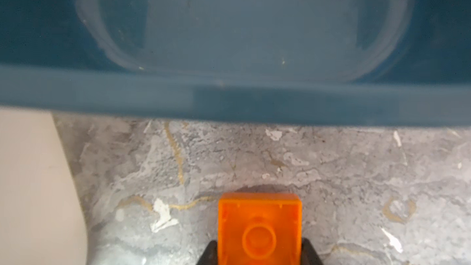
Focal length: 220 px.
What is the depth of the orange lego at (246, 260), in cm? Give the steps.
Physical size ~ 3.0 cm
Opposite edges: (218, 260), (299, 261)
Apparent size = sqrt((299 - 218)**2 + (261 - 260)**2) = 81 px
Distance from the camera = focal length * physical size / apparent size = 220 * 3.0 / 81 = 8.1 cm
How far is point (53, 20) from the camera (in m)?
0.078
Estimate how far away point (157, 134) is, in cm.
9.8
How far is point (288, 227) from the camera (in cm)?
8.2
